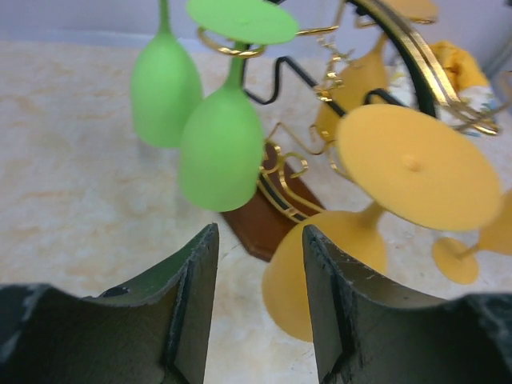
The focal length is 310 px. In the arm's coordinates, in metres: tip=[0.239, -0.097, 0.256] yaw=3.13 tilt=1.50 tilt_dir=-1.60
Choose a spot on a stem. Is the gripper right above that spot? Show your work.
Stem: pixel (164, 27)
Where the gripper would land: (218, 336)
Error right in the image ≈ -0.087 m
Error up in the image ≈ 0.214 m
Image right, in the arm's axes = (cos(yaw), sin(yaw)) = (cos(3.13), sin(3.13)) = (-1.000, 0.012)
Image up, in the arm's axes = (-sin(yaw), cos(yaw)) = (-0.012, -1.000)
Move = error right * image right + error up * image up = -0.087 * (-1.000, 0.012) + 0.214 * (-0.012, -1.000) = (0.084, -0.215) m
Goal = tip + move = (0.239, -0.097) + (0.084, -0.215) = (0.323, -0.312) m
Length of the move = sqrt(0.084^2 + (-0.215)^2) = 0.231 m
Lined up (within 0.02 m)? 0.231 >= 0.02, so no
